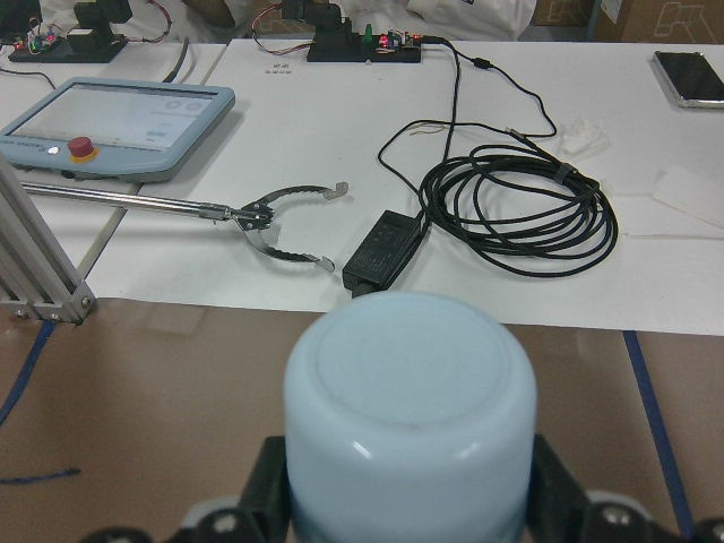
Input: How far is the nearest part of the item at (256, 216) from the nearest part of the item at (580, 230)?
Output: 8.8 centimeters
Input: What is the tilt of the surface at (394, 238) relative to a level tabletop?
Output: 3 deg
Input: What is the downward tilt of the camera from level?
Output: 48 deg
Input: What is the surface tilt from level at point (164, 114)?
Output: 1 deg
